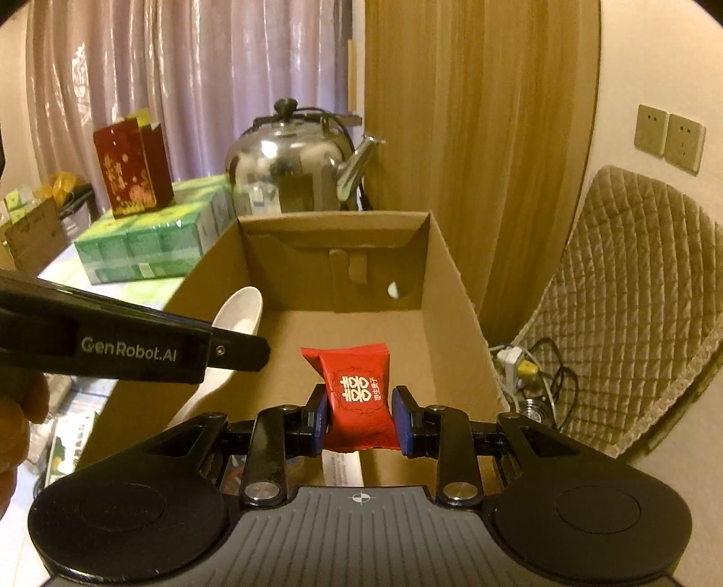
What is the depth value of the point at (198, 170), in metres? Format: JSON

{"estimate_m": 1.332}

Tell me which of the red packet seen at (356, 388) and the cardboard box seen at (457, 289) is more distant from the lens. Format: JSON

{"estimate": "cardboard box"}

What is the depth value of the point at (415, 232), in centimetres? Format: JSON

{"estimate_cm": 34.5}

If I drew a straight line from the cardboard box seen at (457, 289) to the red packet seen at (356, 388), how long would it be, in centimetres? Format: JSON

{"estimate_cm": 13.5}

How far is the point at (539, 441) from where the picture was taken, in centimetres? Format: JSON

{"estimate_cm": 7.5}

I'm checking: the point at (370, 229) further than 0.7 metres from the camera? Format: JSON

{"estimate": false}

